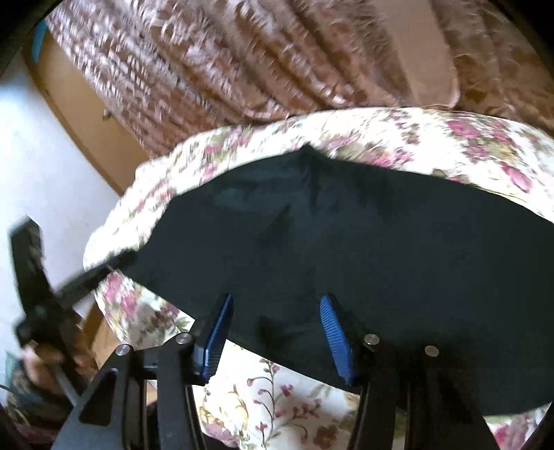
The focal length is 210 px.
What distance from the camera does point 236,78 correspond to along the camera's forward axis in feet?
1.342

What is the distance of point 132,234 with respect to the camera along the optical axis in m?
0.446

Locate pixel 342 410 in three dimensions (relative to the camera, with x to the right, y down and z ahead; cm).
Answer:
(4.6, 11.8, 10.8)

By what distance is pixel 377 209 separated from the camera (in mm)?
196

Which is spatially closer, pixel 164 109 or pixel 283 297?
pixel 283 297

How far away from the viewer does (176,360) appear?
5.9cm

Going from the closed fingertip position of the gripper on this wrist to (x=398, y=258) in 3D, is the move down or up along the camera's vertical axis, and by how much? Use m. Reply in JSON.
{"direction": "up", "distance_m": 0.022}

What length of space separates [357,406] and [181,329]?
193 millimetres

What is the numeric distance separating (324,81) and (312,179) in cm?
34.8

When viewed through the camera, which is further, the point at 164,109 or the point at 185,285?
the point at 164,109

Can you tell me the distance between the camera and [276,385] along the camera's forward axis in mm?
137

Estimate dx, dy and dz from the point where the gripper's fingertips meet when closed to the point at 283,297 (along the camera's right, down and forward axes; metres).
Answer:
(0.005, 0.012, 0.051)

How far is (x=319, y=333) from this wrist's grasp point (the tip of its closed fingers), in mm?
51

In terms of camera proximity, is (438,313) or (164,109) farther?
(164,109)

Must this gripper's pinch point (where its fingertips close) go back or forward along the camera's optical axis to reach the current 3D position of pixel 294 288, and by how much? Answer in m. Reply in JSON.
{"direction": "forward", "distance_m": 0.053}

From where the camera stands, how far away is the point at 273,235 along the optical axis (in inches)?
8.89

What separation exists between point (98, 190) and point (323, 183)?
1.876 meters

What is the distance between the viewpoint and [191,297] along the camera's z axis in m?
0.225

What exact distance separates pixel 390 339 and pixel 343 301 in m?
0.049

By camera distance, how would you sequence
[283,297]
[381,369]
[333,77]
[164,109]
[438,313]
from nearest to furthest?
[381,369] < [438,313] < [283,297] < [333,77] < [164,109]

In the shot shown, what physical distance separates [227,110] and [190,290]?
1.843ft

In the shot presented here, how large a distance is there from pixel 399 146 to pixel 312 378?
1.033ft

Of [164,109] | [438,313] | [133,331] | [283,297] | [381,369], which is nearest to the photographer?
[381,369]

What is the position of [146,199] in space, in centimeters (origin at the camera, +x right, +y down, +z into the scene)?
(-39.2, -12.6, 55.6)

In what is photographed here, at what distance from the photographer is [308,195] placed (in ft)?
0.777

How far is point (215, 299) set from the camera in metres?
0.209

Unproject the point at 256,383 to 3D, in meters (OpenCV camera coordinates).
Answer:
(-0.015, 0.114, 0.143)
